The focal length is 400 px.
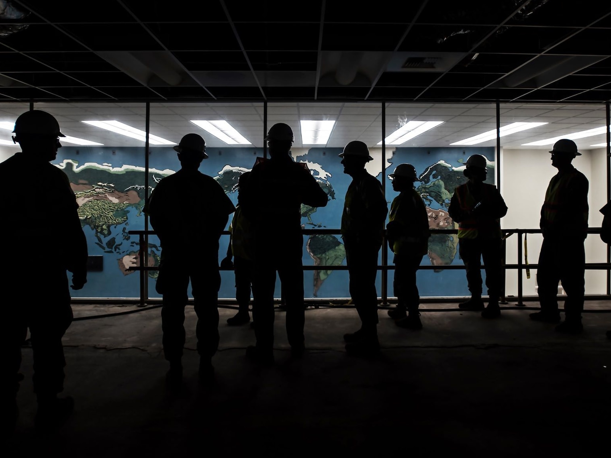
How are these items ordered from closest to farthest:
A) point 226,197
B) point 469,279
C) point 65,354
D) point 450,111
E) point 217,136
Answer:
point 226,197 < point 65,354 < point 469,279 < point 450,111 < point 217,136

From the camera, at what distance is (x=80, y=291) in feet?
19.5

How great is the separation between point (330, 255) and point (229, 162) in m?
2.57

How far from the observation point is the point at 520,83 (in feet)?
17.2

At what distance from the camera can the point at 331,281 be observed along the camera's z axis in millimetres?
7718

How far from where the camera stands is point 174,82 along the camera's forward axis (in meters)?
5.22

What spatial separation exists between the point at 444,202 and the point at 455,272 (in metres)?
1.48

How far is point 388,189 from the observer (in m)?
7.23

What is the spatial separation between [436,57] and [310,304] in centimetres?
338

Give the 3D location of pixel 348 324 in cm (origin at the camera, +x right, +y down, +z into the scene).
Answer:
(49, 109, 458)

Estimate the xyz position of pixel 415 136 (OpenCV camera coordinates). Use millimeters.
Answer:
(1990, -1682, 7284)

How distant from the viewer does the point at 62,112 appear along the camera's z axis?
621cm

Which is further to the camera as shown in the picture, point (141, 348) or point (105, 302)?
point (105, 302)

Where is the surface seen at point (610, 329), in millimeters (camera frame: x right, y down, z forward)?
(3247, 1073, 4267)

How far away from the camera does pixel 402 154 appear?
6.88 meters

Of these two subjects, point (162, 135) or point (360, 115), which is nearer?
point (360, 115)

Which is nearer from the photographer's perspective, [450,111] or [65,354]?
[65,354]

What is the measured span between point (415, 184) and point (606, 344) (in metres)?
3.65

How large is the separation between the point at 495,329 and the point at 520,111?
3.88m

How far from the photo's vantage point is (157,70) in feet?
15.7

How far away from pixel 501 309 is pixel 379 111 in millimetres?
3243

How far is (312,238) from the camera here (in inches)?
313

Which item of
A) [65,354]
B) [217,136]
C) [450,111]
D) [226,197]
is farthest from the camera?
[217,136]
